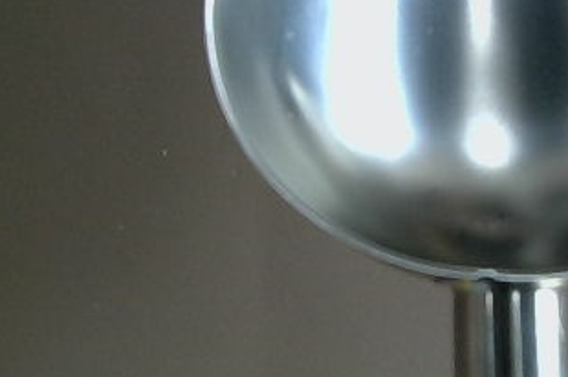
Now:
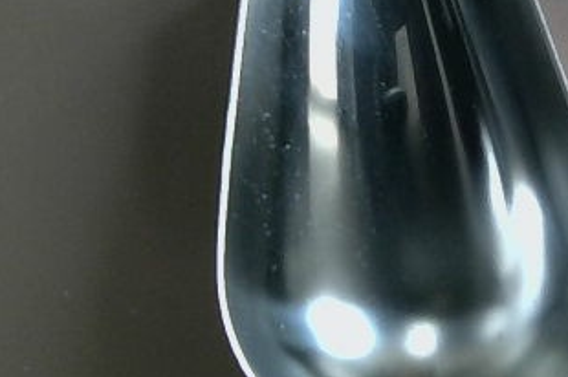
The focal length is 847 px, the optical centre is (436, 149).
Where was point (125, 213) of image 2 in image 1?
hidden
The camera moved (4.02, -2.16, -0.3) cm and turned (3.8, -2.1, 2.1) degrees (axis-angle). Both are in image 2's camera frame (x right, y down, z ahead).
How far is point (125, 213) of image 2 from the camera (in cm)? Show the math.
Same point in image 1: hidden, so can't triangulate
Estimated depth ≈ 24.3 cm
